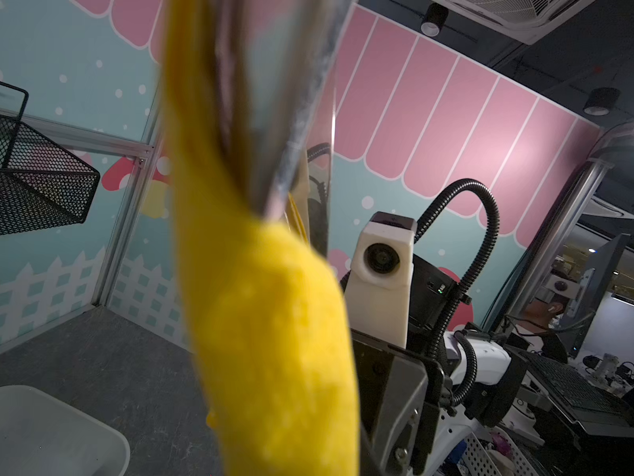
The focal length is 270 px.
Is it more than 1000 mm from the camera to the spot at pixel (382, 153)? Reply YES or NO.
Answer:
NO.
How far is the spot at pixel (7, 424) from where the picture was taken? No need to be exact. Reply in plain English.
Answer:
I'd say 403 mm.
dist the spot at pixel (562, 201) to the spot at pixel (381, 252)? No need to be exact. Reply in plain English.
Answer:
Just about 748 mm.
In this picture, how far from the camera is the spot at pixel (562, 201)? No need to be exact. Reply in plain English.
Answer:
Estimated at 669 mm.
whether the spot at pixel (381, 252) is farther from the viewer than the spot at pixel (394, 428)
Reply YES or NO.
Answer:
YES.
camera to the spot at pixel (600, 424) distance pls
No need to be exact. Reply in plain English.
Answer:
603 mm.
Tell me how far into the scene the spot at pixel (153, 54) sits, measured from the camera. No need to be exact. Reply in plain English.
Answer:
Depth: 593 mm.
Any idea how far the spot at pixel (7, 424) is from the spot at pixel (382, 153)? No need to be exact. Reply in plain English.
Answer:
Roughly 846 mm.
